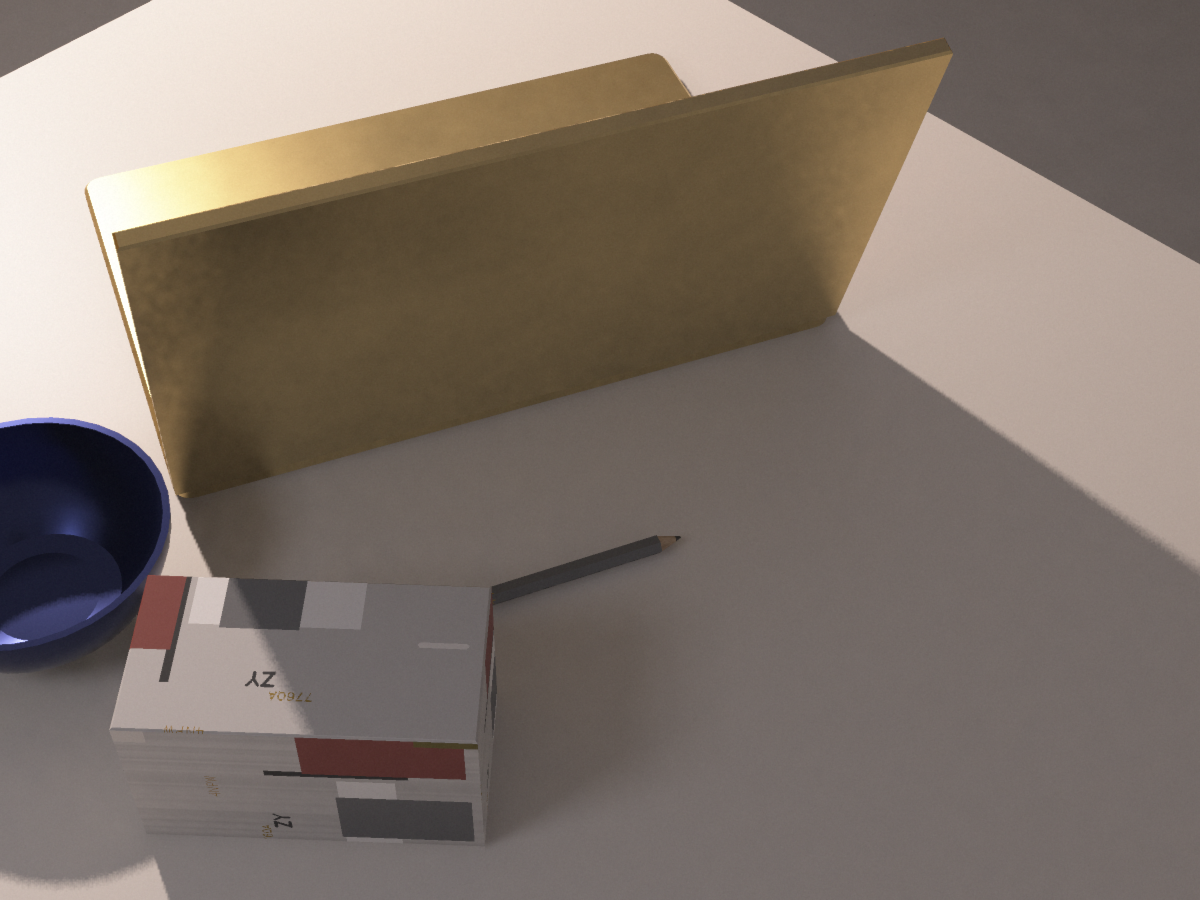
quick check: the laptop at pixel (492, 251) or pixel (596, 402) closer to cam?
laptop at pixel (492, 251)
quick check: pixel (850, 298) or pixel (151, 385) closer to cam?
pixel (151, 385)
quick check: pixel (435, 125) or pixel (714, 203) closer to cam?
pixel (714, 203)
